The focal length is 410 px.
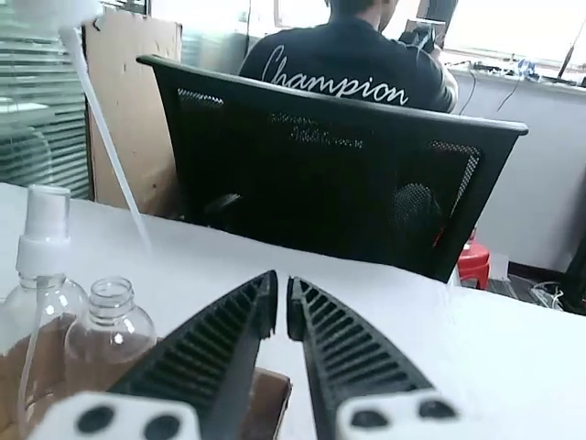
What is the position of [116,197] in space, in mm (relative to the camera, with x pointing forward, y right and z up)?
(1184, -529, 65)

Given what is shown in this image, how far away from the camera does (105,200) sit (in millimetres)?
1140

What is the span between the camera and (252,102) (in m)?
0.478

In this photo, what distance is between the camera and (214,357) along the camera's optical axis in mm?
90

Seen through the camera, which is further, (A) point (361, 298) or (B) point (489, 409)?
(A) point (361, 298)

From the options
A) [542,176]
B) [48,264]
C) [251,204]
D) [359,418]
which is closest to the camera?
[359,418]

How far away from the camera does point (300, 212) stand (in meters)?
0.568

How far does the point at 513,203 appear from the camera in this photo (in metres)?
1.932

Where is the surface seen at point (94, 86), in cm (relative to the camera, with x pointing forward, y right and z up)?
(102.8, -51.3, 33.1)

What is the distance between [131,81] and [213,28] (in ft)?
1.972

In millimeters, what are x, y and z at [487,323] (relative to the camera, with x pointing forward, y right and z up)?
(410, 184, -102)

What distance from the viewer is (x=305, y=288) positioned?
11.8 centimetres

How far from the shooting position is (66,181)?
103.3cm

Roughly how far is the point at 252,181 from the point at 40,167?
67.4 cm

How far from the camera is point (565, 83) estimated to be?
174.3cm

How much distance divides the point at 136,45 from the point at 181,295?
3.325 feet

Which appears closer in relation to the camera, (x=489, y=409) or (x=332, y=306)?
(x=332, y=306)

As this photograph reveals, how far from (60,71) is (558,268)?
213.8 cm

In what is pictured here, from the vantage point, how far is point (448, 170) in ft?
1.619

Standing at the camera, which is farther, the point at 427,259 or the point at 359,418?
the point at 427,259

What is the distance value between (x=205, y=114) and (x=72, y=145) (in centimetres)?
66.4

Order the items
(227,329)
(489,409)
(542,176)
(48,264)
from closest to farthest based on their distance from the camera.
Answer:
(227,329) → (48,264) → (489,409) → (542,176)
